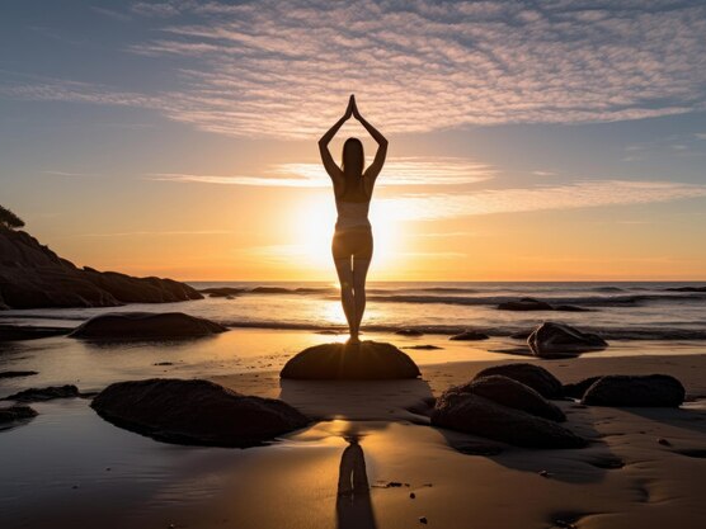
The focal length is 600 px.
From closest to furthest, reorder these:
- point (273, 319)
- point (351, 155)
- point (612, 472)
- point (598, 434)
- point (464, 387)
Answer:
point (612, 472)
point (598, 434)
point (464, 387)
point (351, 155)
point (273, 319)

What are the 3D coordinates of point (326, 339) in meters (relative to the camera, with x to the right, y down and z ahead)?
(-0.67, 1.93, 15.40)

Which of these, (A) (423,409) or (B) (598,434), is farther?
(A) (423,409)

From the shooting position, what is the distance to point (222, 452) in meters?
4.30

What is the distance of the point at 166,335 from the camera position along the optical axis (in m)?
15.5

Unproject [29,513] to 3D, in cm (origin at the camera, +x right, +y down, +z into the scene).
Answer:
(-165, 127, 307)

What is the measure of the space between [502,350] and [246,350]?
5510mm

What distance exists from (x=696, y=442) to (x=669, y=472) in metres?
1.12

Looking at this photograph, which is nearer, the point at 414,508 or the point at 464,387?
the point at 414,508

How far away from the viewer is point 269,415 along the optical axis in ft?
16.4

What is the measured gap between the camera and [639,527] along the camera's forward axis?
114 inches

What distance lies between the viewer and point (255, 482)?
3.59 metres

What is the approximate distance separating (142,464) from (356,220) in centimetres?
516

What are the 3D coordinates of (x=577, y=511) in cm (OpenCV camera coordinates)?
(117, 129, 310)

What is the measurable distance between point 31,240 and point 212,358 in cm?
4395

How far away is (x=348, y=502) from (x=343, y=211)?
18.7ft

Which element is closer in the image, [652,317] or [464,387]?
[464,387]

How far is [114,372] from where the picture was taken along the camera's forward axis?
29.0 ft

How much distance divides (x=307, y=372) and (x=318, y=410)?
2.30 metres

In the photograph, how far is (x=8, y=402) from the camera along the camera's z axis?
6.28 metres

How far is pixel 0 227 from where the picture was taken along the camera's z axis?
1857 inches

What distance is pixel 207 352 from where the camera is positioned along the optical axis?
12.1m

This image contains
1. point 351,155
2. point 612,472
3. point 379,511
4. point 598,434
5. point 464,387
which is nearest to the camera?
point 379,511
